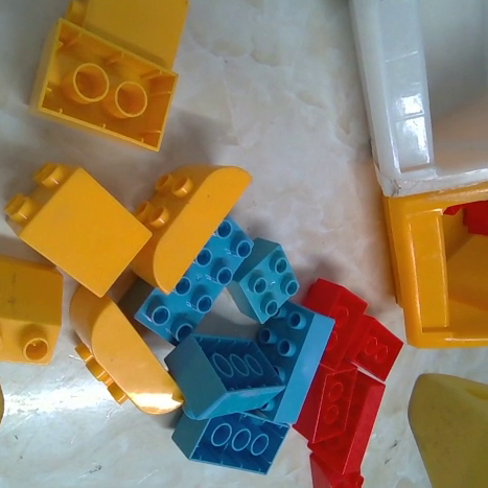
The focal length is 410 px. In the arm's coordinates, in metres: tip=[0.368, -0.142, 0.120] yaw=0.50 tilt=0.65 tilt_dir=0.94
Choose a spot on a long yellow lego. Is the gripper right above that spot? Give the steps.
Long yellow lego: pixel (113, 351)
Where the gripper would land: (90, 297)
Error right in the picture ≈ 0.006 m
Error up in the picture ≈ -0.022 m
Picture right, in the arm's axes = (cos(yaw), sin(yaw)) = (cos(0.50), sin(0.50)) = (0.878, 0.479)
Picture up, in the arm's axes = (-sin(yaw), cos(yaw)) = (-0.479, 0.878)
Move = error right × picture right + error up × picture up = 0.006 × (0.878, 0.479) + (-0.022) × (-0.479, 0.878) = (0.016, -0.016) m
Target = tip + move = (0.368, -0.142) + (0.016, -0.016) = (0.384, -0.158) m
Length of the move = √(0.016² + (-0.016)²) = 0.023 m
Lined up (within 0.02 m)? 0.023 ≥ 0.02, so no
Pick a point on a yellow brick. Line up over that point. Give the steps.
Yellow brick: pixel (8, 315)
Where the gripper would land: (90, 297)
Error right in the picture ≈ -0.029 m
Error up in the picture ≈ -0.001 m
Picture right, in the arm's axes = (cos(yaw), sin(yaw)) = (cos(0.50), sin(0.50)) = (0.878, 0.479)
Picture up, in the arm's axes = (-sin(yaw), cos(yaw)) = (-0.479, 0.878)
Move = error right × picture right + error up × picture up = -0.029 × (0.878, 0.479) + (-0.001) × (-0.479, 0.878) = (-0.025, -0.015) m
Target = tip + move = (0.368, -0.142) + (-0.025, -0.015) = (0.343, -0.157) m
Length of the move = √((-0.025)² + (-0.015)²) = 0.029 m
Already lined up (within 0.02 m)? 0.029 ≥ 0.02, so no
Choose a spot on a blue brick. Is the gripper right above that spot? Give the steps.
Blue brick: pixel (223, 375)
Where the gripper would land: (90, 297)
Error right in the picture ≈ 0.052 m
Error up in the picture ≈ -0.042 m
Picture right, in the arm's axes = (cos(yaw), sin(yaw)) = (cos(0.50), sin(0.50)) = (0.878, 0.479)
Picture up, in the arm's axes = (-sin(yaw), cos(yaw)) = (-0.479, 0.878)
Move = error right × picture right + error up × picture up = 0.052 × (0.878, 0.479) + (-0.042) × (-0.479, 0.878) = (0.066, -0.012) m
Target = tip + move = (0.368, -0.142) + (0.066, -0.012) = (0.434, -0.154) m
Length of the move = √(0.066² + (-0.012)²) = 0.067 m
Lined up (within 0.02 m)? 0.067 ≥ 0.02, so no
